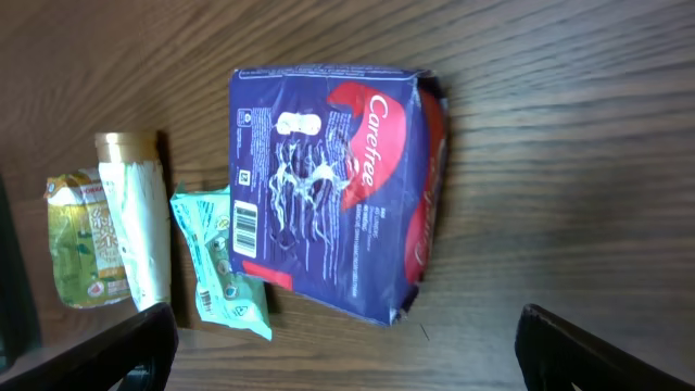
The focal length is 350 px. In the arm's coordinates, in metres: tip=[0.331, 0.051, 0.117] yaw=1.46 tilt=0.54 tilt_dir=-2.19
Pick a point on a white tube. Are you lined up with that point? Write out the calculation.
White tube: pixel (136, 218)
Going straight down, the gripper lands at: (430, 238)
Offset right in the image ~ -0.254 m
Offset up in the image ~ -0.023 m (as if seen from straight overhead; perspective puts the point's pixel above the landing spot)
Image right, in the arm's axes = (cos(yaw), sin(yaw)) = (cos(1.46), sin(1.46)) = (0.111, 0.994)
Image up, in the arm's axes = (-sin(yaw), cos(yaw)) = (-0.994, 0.111)
Move = offset right * image right + offset up * image up = -0.254 * (0.111, 0.994) + (-0.023) * (-0.994, 0.111) = (-0.005, -0.255) m
Target = tip + move = (0.331, 0.051) + (-0.005, -0.255) = (0.326, -0.204) m
Length of the move = sqrt((-0.005)**2 + (-0.255)**2) = 0.255 m
Lined up (within 0.02 m)? 0.255 >= 0.02, so no
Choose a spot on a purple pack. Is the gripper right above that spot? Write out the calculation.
Purple pack: pixel (327, 185)
Going straight down, the gripper lands at: (430, 238)
Offset right in the image ~ -0.048 m
Offset up in the image ~ 0.025 m
Image right, in the arm's axes = (cos(yaw), sin(yaw)) = (cos(1.46), sin(1.46)) = (0.111, 0.994)
Image up, in the arm's axes = (-sin(yaw), cos(yaw)) = (-0.994, 0.111)
Move = offset right * image right + offset up * image up = -0.048 * (0.111, 0.994) + 0.025 * (-0.994, 0.111) = (-0.030, -0.045) m
Target = tip + move = (0.331, 0.051) + (-0.030, -0.045) = (0.301, 0.006) m
Length of the move = sqrt((-0.030)**2 + (-0.045)**2) = 0.054 m
Lined up (within 0.02 m)? 0.054 >= 0.02, so no
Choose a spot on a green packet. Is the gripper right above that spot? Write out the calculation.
Green packet: pixel (81, 239)
Going straight down, the gripper lands at: (430, 238)
Offset right in the image ~ -0.340 m
Offset up in the image ~ -0.053 m
Image right, in the arm's axes = (cos(yaw), sin(yaw)) = (cos(1.46), sin(1.46)) = (0.111, 0.994)
Image up, in the arm's axes = (-sin(yaw), cos(yaw)) = (-0.994, 0.111)
Move = offset right * image right + offset up * image up = -0.340 * (0.111, 0.994) + (-0.053) * (-0.994, 0.111) = (0.015, -0.344) m
Target = tip + move = (0.331, 0.051) + (0.015, -0.344) = (0.346, -0.293) m
Length of the move = sqrt(0.015**2 + (-0.344)**2) = 0.344 m
Lined up (within 0.02 m)? 0.344 >= 0.02, so no
